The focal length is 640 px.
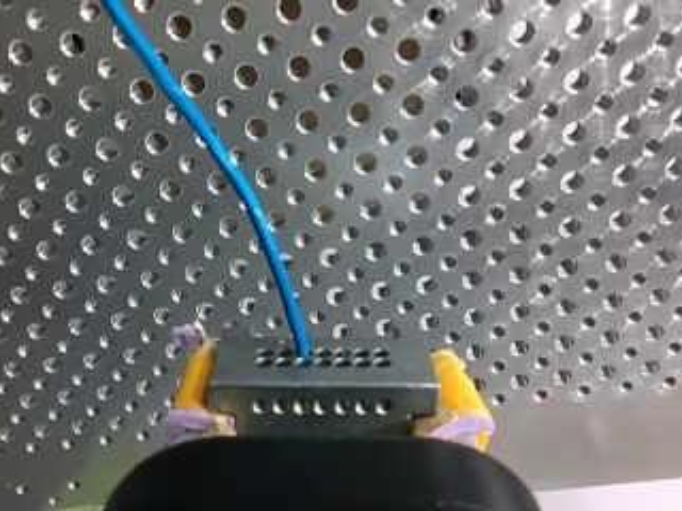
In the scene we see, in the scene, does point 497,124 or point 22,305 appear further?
point 22,305

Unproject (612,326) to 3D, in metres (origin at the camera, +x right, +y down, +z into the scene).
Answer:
(0.122, 0.032, 0.295)

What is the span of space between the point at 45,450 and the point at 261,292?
0.503 ft

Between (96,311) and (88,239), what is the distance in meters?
0.04

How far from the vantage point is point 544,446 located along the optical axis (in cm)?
33.0

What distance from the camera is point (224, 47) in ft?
0.77

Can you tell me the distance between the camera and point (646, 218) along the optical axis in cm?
26.9

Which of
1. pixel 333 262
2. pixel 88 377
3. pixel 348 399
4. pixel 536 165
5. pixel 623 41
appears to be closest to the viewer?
pixel 348 399

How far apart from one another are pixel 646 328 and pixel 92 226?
249 mm

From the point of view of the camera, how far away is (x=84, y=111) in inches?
9.62

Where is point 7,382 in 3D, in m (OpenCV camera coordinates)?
(-0.163, 0.062, 0.307)

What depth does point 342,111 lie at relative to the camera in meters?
0.25

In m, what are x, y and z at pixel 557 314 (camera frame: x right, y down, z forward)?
(0.097, 0.026, 0.291)

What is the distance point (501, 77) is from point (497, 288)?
0.09 meters

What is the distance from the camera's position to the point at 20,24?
0.752 ft

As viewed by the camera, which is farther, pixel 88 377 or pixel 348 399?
pixel 88 377

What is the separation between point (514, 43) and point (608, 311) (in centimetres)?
12.9

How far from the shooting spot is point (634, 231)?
0.892 ft

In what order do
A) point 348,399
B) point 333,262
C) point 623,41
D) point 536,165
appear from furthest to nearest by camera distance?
1. point 333,262
2. point 536,165
3. point 623,41
4. point 348,399

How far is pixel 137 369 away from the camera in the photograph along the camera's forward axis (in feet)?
1.00

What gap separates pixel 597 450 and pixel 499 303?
0.11 meters

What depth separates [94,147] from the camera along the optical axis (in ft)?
0.82

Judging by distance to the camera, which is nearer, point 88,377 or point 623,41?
point 623,41
